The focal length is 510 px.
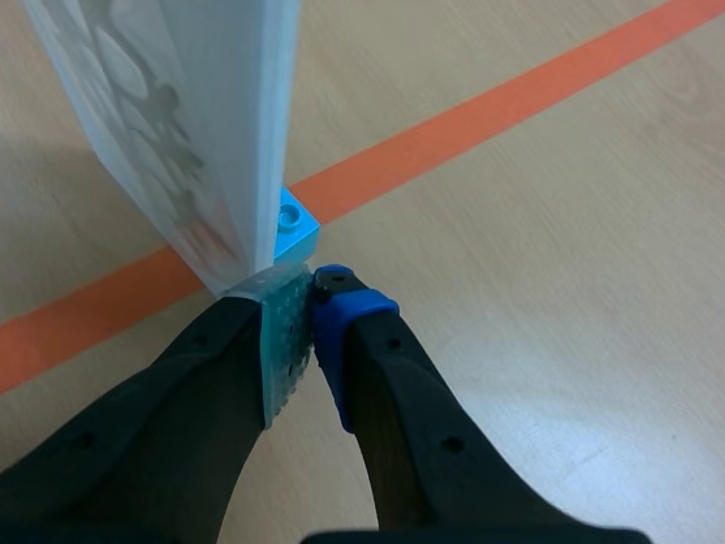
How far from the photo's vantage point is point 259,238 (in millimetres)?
101

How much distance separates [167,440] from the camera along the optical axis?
0.250 ft

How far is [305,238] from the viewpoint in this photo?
6.46 inches

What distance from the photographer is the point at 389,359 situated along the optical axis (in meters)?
0.086

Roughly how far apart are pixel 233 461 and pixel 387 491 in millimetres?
36

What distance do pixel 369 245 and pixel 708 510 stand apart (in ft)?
0.474

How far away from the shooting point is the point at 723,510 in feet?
0.546

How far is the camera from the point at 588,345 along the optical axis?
183 mm

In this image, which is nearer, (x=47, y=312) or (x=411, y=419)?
(x=411, y=419)

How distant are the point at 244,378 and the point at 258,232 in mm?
28

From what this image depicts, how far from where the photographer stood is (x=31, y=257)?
170mm

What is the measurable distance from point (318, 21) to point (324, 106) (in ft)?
0.153

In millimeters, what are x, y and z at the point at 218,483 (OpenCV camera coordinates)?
(-27, 40, 95)

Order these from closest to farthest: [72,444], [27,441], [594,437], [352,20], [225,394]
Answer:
[72,444], [225,394], [27,441], [594,437], [352,20]

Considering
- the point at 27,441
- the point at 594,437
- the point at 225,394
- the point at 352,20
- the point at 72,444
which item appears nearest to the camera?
the point at 72,444

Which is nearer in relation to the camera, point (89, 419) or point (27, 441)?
point (89, 419)

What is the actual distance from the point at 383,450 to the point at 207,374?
0.105 feet

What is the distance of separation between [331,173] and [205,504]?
0.439 ft

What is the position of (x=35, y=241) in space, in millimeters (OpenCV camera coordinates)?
(-112, -11, 172)

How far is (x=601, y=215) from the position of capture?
0.204 m

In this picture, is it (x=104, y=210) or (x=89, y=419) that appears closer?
(x=89, y=419)

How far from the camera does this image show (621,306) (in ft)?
0.624

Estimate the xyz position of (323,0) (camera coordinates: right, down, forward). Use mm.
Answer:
(-18, -123, 229)
